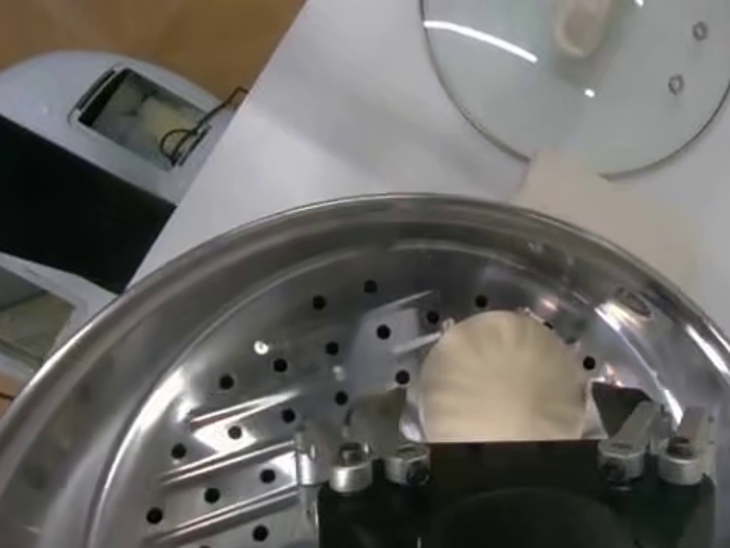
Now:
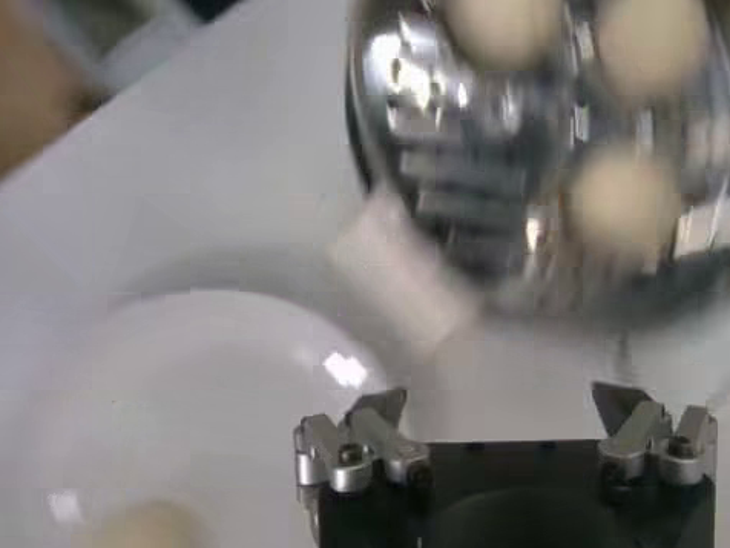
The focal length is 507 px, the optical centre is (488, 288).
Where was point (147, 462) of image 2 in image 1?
out of view
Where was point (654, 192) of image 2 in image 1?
out of view
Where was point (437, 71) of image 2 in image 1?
out of view
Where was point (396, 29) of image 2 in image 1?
out of view
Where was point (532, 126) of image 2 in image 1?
out of view
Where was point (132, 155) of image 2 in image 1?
out of view
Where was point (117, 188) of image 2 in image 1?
out of view
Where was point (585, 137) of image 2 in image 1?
out of view
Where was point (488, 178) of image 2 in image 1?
out of view
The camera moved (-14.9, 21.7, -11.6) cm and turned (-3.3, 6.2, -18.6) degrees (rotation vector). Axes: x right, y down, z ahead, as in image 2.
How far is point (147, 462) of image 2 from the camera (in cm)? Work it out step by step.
Same point in image 1: out of view, so can't triangulate
Estimated depth ≈ 41.3 cm
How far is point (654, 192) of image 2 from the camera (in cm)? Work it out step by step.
Same point in image 1: out of view, so can't triangulate
Estimated depth ≈ 32.4 cm
